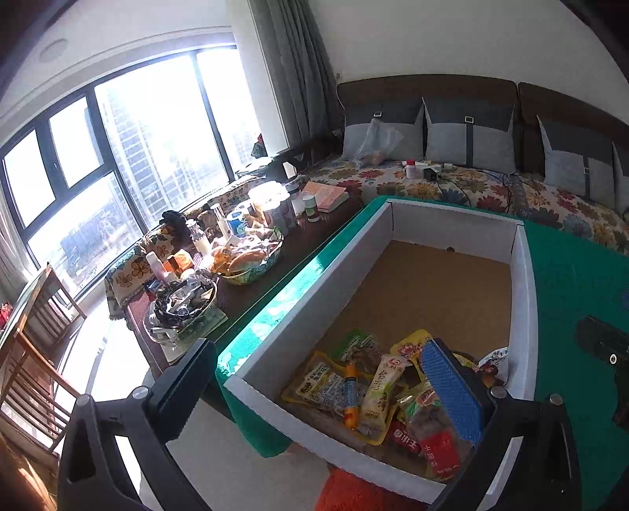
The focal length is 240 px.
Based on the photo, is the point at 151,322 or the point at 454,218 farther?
the point at 151,322

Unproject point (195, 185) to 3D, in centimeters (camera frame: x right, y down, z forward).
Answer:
(-138.2, -96.0, 236.9)

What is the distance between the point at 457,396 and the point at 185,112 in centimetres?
295.9

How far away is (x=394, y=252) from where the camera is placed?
1.685ft

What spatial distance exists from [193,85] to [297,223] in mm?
2468

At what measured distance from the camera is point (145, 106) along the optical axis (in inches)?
61.50

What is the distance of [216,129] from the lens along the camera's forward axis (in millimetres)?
2254

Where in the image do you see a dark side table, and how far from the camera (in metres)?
(315,235), 0.807 metres

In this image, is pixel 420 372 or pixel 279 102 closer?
pixel 420 372

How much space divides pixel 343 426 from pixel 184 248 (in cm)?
96.5

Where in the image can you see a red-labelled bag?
(436, 436)

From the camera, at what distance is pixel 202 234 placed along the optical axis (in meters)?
0.710

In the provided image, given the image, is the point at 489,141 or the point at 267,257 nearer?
the point at 267,257

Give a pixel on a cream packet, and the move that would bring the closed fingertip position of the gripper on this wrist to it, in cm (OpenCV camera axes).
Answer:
(381, 392), offset (7.4, 10.8, 11.9)

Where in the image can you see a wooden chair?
(35, 354)

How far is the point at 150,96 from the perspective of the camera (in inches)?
60.81

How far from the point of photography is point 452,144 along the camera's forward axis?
1071 millimetres

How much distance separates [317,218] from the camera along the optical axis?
88.0 cm

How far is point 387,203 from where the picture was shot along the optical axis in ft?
1.663

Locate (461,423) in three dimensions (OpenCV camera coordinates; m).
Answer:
(0.052, 0.055, 0.062)

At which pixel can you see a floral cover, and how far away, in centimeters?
(491, 188), 83.5 centimeters

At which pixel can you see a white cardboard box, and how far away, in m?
(310, 306), 0.334 m

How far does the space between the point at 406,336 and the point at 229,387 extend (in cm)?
26.2
